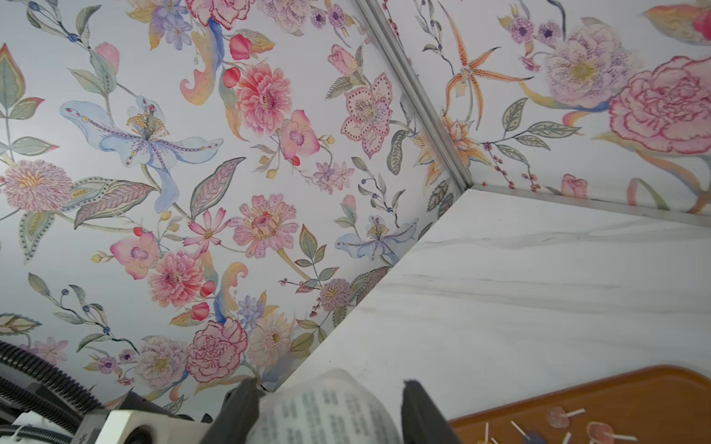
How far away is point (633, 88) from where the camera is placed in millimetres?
442

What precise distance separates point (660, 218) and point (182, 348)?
36.28 inches

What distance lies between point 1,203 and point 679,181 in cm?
108.7

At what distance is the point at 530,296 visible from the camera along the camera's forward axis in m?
0.53

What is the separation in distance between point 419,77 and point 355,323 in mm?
568

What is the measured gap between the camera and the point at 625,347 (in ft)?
1.33

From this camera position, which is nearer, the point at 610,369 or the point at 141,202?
the point at 610,369

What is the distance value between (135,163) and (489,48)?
27.14 inches

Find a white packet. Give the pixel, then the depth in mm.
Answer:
(320,441), 76 mm

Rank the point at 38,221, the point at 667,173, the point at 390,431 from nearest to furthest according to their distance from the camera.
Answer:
1. the point at 390,431
2. the point at 667,173
3. the point at 38,221

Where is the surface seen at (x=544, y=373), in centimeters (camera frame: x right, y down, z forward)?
(25.0, 19.0, 43.3)

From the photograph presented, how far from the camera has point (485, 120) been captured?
68.5cm

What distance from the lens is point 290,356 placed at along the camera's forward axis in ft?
2.62

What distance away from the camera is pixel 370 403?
0.285 feet

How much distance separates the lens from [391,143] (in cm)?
80.2

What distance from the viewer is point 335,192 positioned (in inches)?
30.08

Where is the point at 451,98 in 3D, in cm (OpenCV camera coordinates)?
(21.3, -26.0, 72.2)

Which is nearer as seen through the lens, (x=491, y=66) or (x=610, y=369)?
(x=610, y=369)
